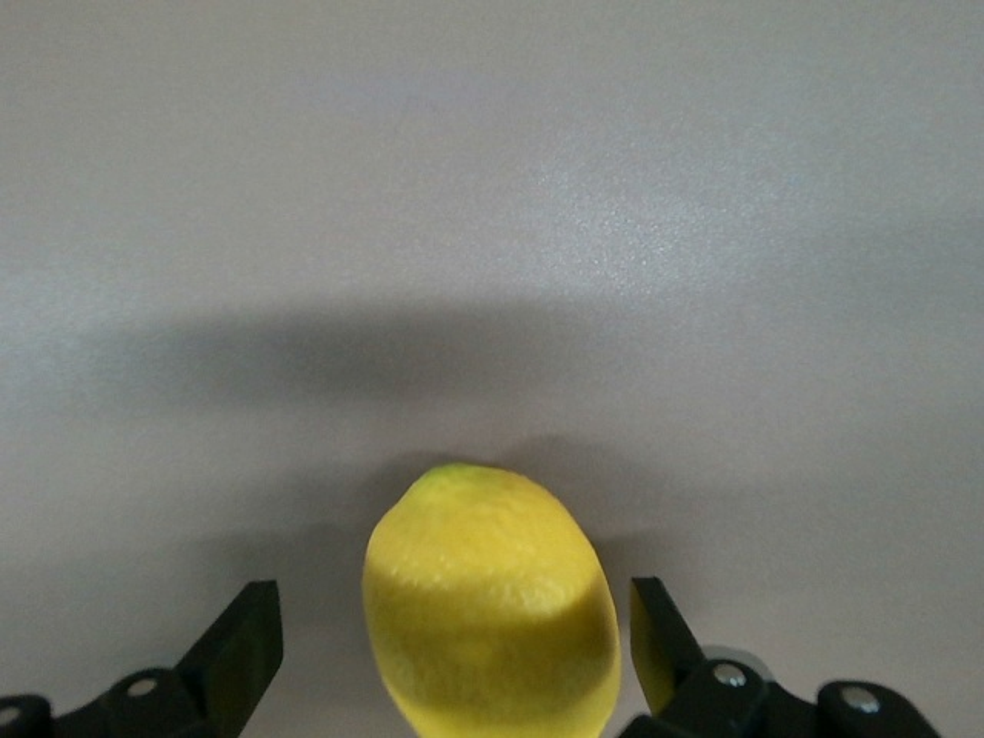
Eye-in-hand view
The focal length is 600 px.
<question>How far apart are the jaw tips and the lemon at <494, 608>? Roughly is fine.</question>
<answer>1 inch</answer>
